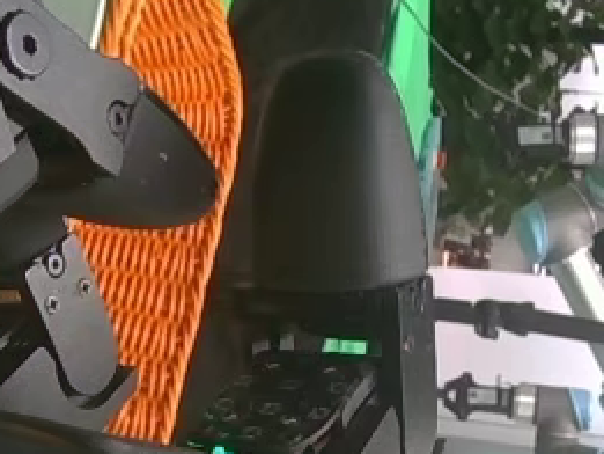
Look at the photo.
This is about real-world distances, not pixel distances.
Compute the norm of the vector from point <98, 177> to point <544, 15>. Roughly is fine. 174in
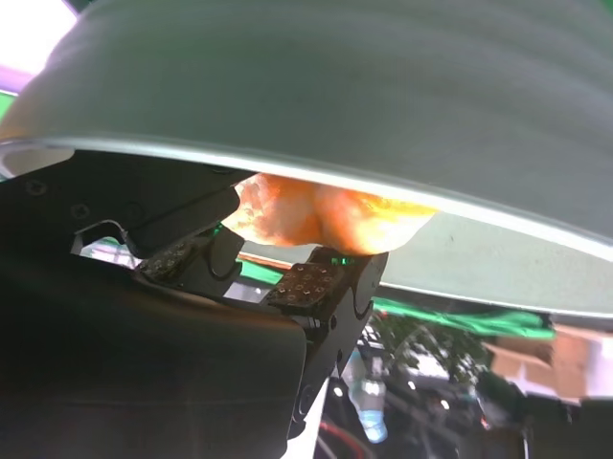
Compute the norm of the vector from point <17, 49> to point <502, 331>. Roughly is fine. 48in
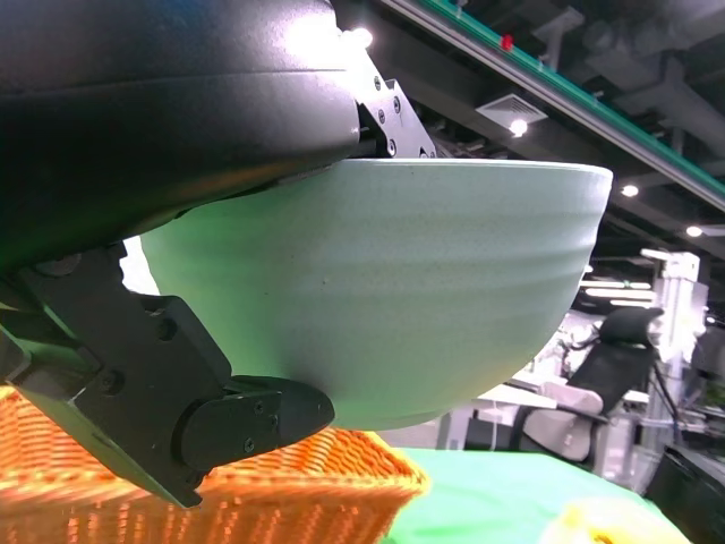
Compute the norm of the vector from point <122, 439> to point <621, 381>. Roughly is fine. 82in
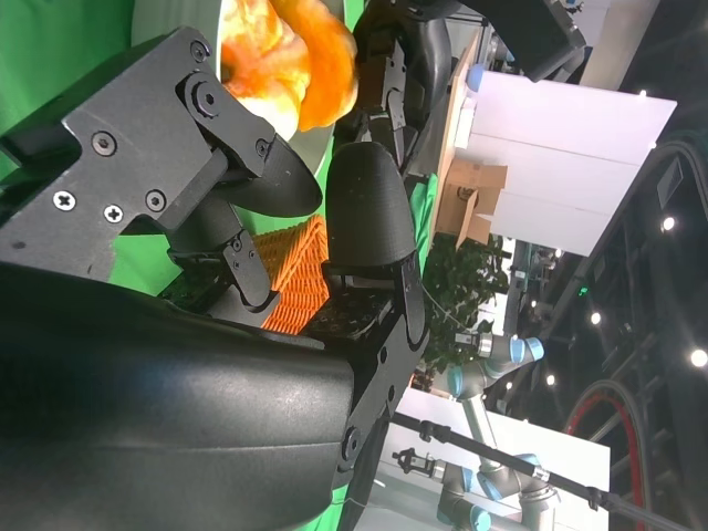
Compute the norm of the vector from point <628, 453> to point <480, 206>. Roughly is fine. 127in
